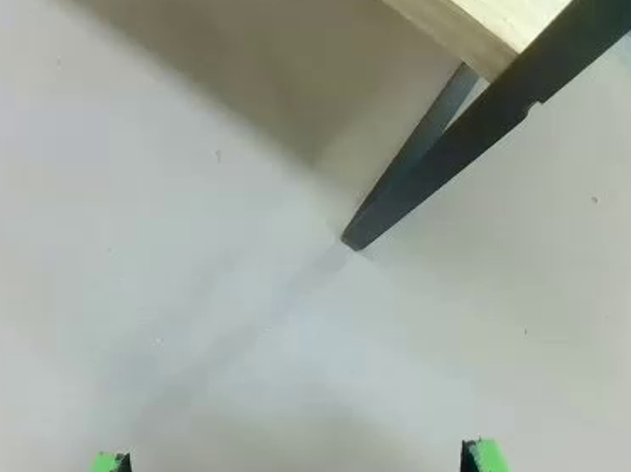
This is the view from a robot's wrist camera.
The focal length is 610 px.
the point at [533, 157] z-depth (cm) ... 30.3
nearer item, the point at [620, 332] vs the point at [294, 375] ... point at [294, 375]
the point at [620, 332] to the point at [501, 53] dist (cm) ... 22.9
